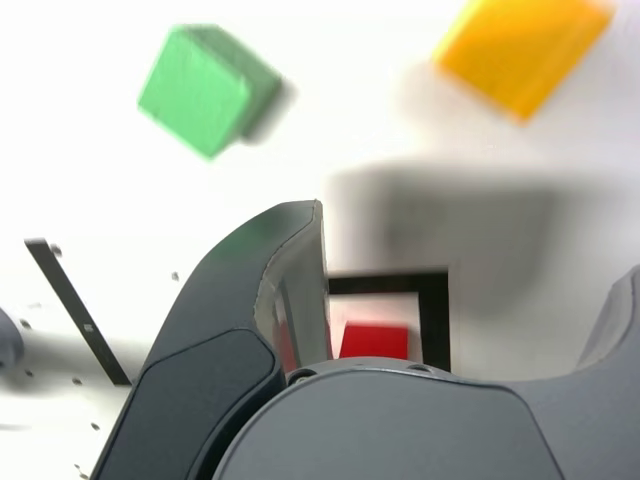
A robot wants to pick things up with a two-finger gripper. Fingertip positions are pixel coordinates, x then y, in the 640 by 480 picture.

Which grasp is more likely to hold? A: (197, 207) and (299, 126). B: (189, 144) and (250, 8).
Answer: B

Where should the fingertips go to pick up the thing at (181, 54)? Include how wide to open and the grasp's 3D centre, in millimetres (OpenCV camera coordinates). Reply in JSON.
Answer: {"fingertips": [[155, 47], [276, 140]], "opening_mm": 70, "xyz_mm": [-48, -71, 188]}

